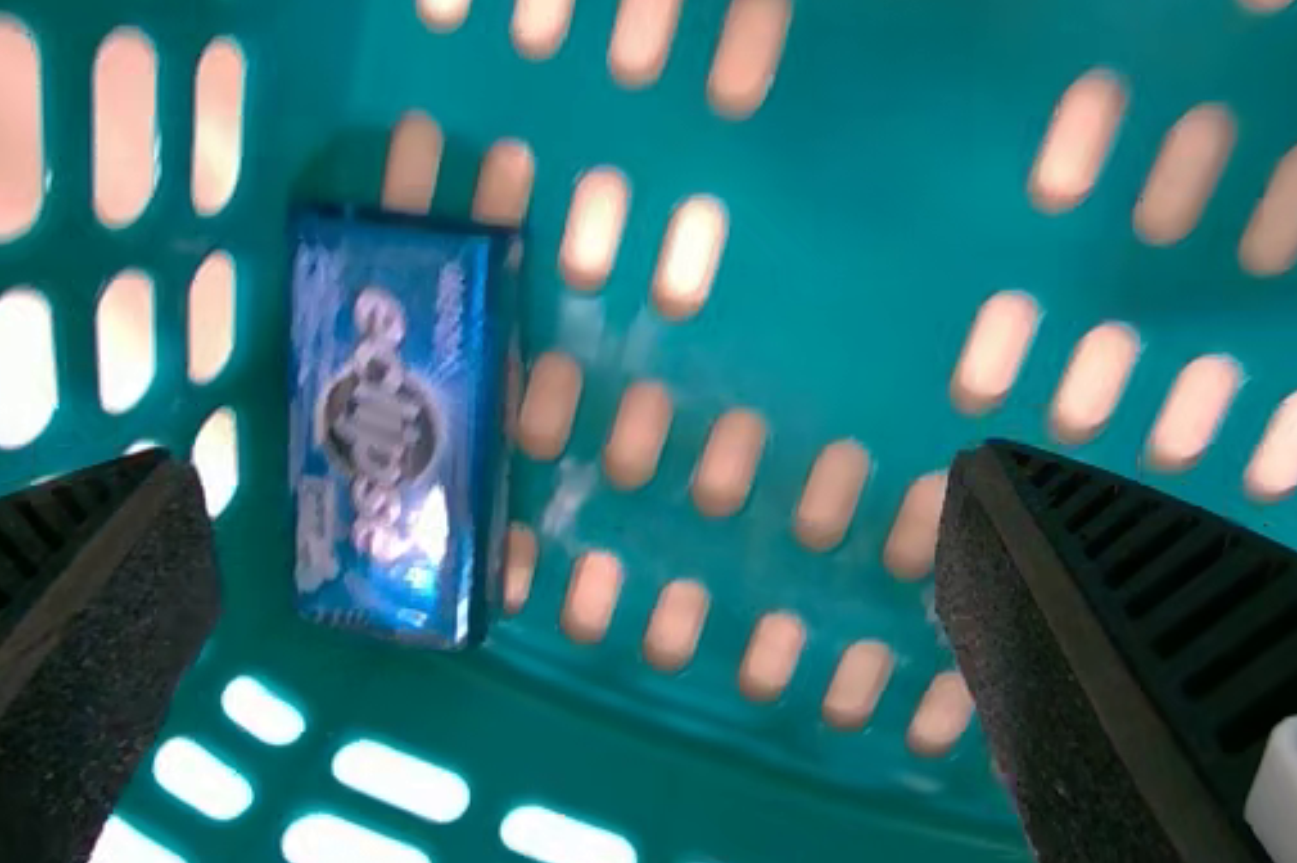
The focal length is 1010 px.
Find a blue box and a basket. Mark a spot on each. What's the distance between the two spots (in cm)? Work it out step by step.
Blue box: at (404, 301), depth: about 17.0 cm
Basket: at (913, 122), depth: about 16.9 cm
Gap across the image: about 9.1 cm
Depth gap = 17.0 - 16.9 = 0.1 cm
Straight-line distance = sqrt(gap across the image^2 + depth gap^2) = sqrt(9.1^2 + 0.1^2) = 9.1 cm
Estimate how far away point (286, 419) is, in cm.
19.8
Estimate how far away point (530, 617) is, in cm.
20.9
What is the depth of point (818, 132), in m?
0.17
